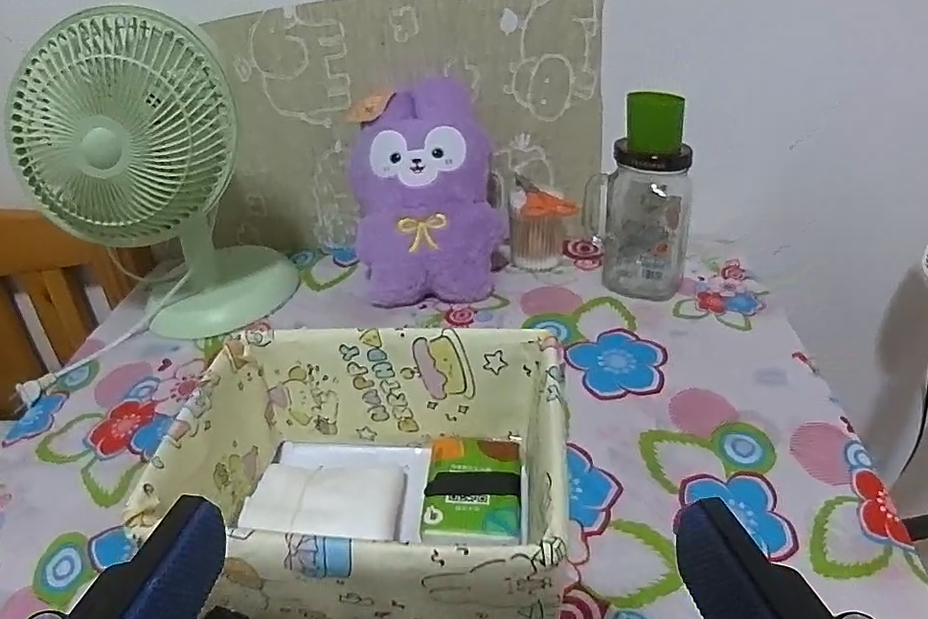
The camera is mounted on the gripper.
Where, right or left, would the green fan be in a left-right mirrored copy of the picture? Right
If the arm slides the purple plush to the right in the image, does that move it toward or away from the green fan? Away from
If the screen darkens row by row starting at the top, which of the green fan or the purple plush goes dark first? The green fan
